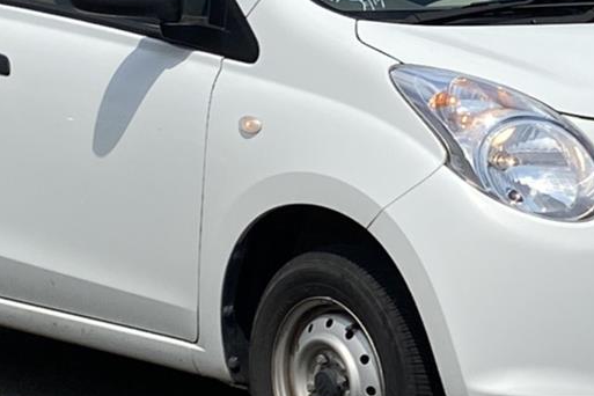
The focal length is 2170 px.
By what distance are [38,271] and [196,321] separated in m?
0.70

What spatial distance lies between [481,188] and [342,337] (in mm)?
576

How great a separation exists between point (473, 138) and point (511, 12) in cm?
73

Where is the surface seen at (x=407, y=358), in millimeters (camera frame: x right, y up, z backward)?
(250, -364, -4946)

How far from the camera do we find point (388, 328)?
4.97 m

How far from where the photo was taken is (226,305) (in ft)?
18.0

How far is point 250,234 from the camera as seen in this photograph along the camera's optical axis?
540 cm

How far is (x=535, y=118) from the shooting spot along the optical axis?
4.86m

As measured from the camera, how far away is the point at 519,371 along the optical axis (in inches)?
190

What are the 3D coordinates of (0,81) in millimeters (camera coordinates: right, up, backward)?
(-833, 328, -6145)

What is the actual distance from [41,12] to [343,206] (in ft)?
4.82

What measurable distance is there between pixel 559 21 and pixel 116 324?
1.44 m

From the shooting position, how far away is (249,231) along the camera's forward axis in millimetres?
5376

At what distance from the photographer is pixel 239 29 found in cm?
548

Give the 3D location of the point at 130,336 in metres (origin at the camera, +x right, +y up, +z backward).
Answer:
(-0.44, -0.37, -5.82)

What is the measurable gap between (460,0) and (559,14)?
0.26m

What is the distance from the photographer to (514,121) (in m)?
4.87

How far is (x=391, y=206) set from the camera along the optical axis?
16.1ft
